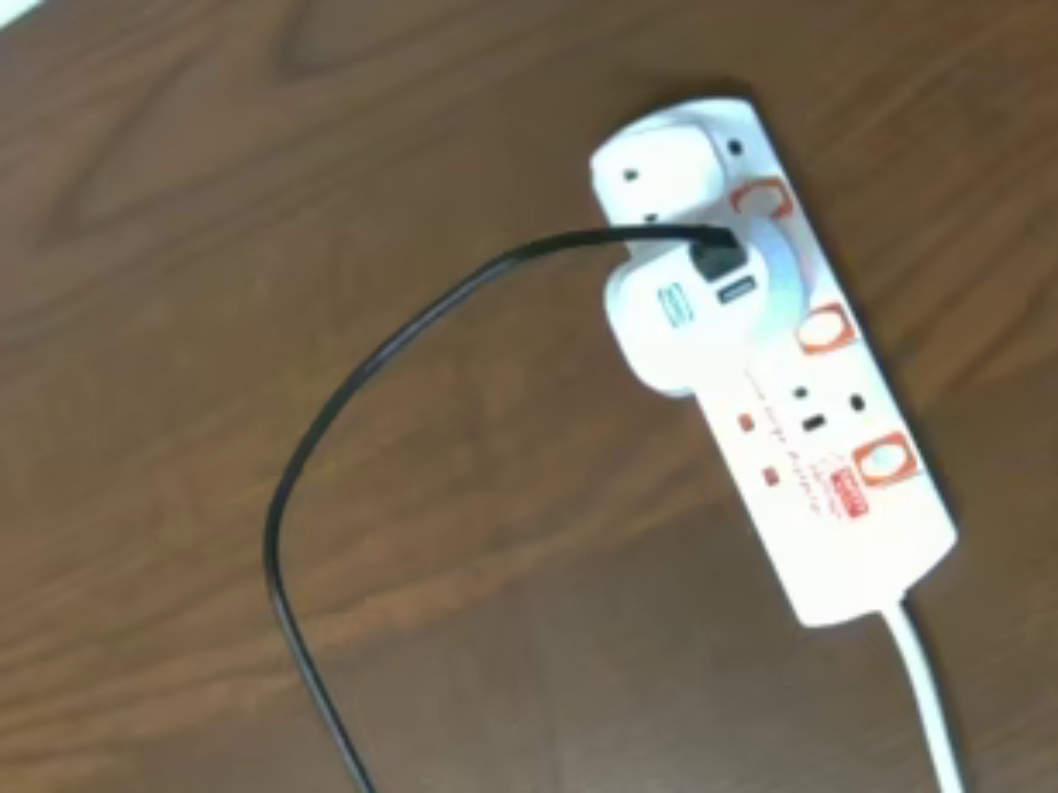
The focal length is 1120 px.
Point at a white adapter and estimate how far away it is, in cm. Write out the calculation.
Position in the image: (735, 325)
Opposite edges: (637, 121), (875, 611)
Size in the image = √((875 − 637)² + (611 − 121)²) = 545 px
True size ≈ 20.5 cm
Depth = focal length × true size ÷ size in the image = 1120 × 20.5 ÷ 545 = 42.1 cm
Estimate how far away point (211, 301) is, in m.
0.51
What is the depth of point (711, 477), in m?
0.45
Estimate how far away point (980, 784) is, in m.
0.42
